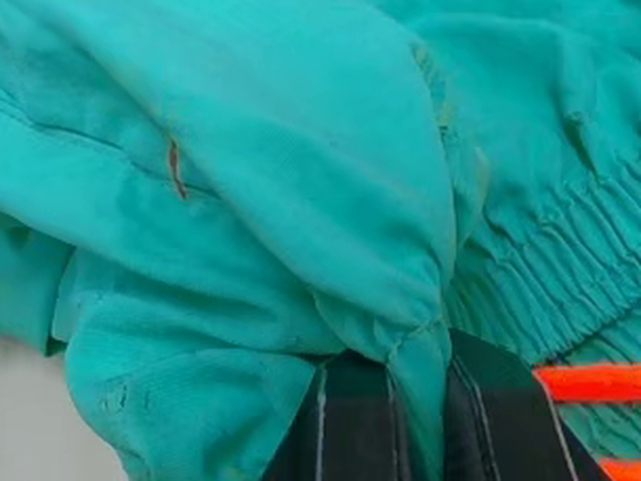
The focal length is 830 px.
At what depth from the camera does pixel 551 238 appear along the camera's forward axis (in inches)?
4.52

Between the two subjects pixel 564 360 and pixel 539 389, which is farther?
pixel 564 360

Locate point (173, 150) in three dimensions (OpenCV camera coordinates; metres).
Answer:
(-0.019, -0.012, 0.109)

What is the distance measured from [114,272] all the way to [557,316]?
0.199 feet

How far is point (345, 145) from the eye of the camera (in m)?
0.094

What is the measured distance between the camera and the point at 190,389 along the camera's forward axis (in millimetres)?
100

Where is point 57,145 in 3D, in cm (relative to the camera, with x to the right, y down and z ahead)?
(-3.8, -1.4, 12.3)

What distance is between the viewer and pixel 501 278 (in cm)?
11.6

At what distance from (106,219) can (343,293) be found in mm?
42

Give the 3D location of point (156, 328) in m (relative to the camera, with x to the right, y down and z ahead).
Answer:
(-0.021, 0.011, 0.105)

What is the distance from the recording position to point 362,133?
95 millimetres

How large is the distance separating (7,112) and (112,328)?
0.147ft

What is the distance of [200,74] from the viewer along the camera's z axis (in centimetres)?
10.3

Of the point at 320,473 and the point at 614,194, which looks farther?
the point at 614,194

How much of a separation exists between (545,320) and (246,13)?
57mm

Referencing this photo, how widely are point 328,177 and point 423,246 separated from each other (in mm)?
13

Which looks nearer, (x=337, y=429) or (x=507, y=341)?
(x=337, y=429)

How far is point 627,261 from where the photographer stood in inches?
4.34

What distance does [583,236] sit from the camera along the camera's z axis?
11.3 cm

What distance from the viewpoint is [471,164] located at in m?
0.112
